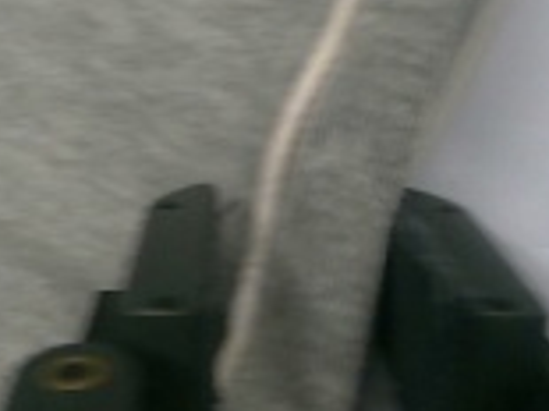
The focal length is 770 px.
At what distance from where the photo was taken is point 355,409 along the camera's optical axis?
0.090 m

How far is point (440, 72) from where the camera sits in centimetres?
10.3

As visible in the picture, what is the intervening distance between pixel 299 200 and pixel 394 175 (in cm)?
1.2

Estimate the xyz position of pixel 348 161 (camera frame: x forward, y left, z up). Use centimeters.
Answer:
(10.0, -0.9, 0.6)

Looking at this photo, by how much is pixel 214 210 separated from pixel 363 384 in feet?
0.093

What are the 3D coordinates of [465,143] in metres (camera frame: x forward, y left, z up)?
(0.109, -0.027, 0.009)

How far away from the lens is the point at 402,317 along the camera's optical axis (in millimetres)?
88

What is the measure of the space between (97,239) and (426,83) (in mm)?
49

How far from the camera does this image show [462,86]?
0.106m

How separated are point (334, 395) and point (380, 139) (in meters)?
0.033

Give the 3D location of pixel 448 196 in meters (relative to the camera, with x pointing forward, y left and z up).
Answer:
(0.101, -0.022, 0.001)

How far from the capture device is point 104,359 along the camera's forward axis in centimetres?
7.2

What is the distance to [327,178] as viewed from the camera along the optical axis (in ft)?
0.326

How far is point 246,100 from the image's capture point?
0.365ft

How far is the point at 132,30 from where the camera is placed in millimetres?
119

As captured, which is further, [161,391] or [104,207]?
[104,207]

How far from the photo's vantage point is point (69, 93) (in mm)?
116

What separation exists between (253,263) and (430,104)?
3.1 centimetres

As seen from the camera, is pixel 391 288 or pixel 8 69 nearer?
pixel 391 288

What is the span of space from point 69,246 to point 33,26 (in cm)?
3.9
